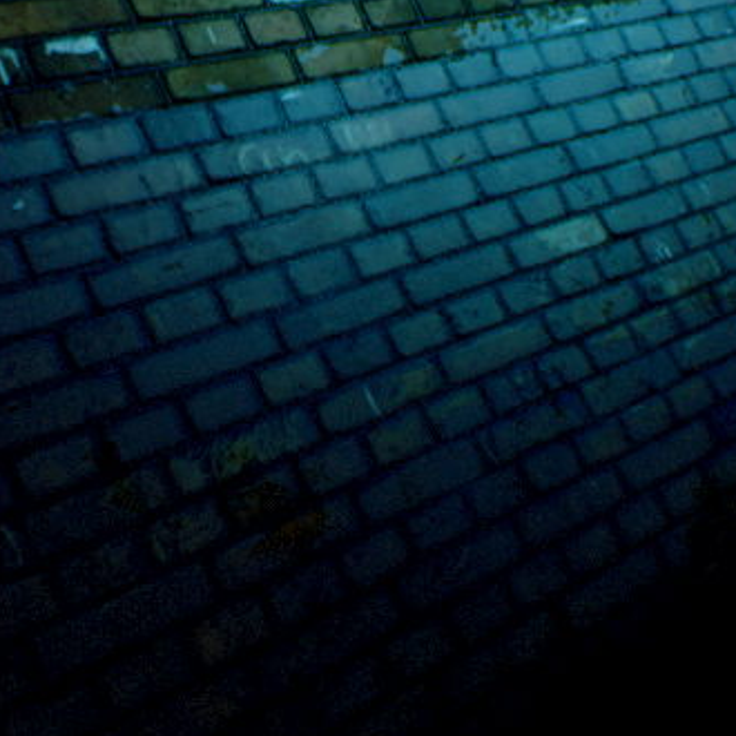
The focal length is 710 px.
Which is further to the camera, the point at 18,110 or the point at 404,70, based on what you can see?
the point at 404,70

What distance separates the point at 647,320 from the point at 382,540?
0.92 meters

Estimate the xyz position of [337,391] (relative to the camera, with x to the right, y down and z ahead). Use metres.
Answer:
(-0.06, 0.05, 1.41)

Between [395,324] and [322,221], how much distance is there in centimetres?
26

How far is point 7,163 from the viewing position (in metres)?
1.27

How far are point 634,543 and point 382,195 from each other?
3.05ft

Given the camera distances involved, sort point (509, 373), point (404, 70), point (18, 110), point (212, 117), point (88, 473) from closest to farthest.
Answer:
point (88, 473) → point (18, 110) → point (212, 117) → point (509, 373) → point (404, 70)

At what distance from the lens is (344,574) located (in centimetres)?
128

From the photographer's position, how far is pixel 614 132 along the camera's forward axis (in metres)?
2.04

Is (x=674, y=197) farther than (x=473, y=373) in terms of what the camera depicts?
Yes

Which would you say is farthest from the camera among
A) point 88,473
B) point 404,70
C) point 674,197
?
point 674,197

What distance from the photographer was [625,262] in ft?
6.22

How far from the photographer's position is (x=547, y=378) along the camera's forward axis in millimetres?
1660

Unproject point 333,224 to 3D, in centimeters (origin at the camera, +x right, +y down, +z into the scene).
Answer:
(-8, -29, 155)

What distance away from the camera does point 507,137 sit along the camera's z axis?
73.2 inches

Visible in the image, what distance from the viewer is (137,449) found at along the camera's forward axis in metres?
1.20

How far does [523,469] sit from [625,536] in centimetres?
28

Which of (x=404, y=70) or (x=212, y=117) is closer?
(x=212, y=117)

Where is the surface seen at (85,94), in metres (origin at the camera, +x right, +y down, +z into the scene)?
(-0.55, -0.52, 1.39)

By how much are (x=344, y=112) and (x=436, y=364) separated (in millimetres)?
597

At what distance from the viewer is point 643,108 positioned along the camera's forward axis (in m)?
2.12

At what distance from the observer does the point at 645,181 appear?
2.03 m

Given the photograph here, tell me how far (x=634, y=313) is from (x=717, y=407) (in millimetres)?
302
